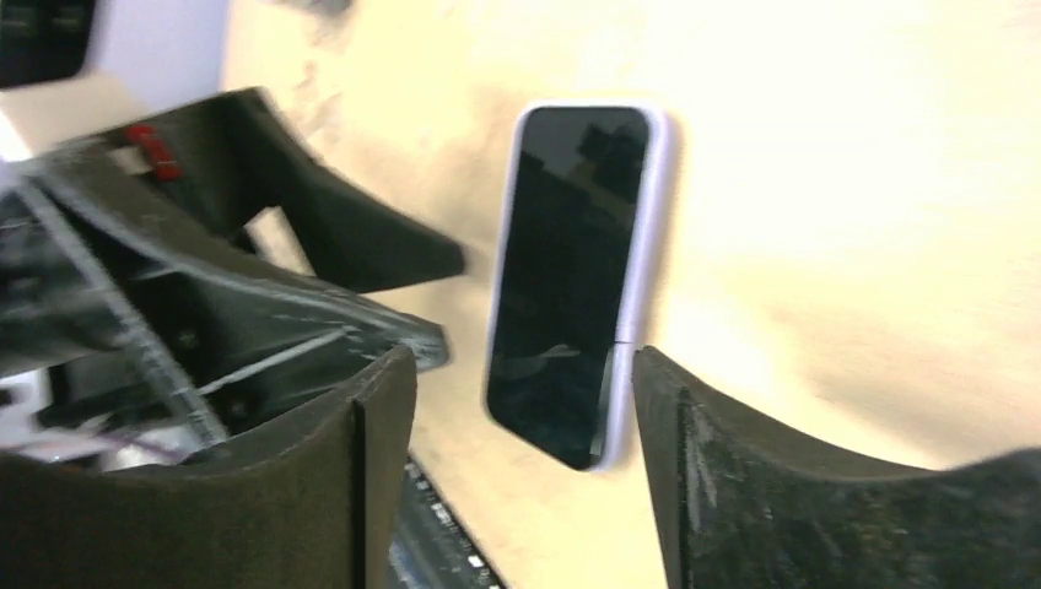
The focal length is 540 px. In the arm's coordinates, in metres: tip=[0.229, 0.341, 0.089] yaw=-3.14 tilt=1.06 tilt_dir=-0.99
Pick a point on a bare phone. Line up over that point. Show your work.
Bare phone: pixel (583, 207)
Where the gripper would land: (668, 331)
Gap right in the image: about -0.029 m
Gap up in the image: about 0.048 m
Image right, in the arm's axes = (cos(yaw), sin(yaw)) = (cos(-3.14), sin(-3.14)) = (-1.000, -0.002)
Image up, in the arm's axes = (-sin(yaw), cos(yaw)) = (0.002, -1.000)
Move = gap right * image right + gap up * image up = -0.029 * (-1.000, -0.002) + 0.048 * (0.002, -1.000) = (0.029, -0.048) m
New position = tip + move = (0.229, 0.341) + (0.029, -0.048) = (0.258, 0.293) m
Distance to move = sqrt(0.029^2 + (-0.048)^2) = 0.056 m
Lined up already (within 0.02 m)? 0.056 >= 0.02, so no
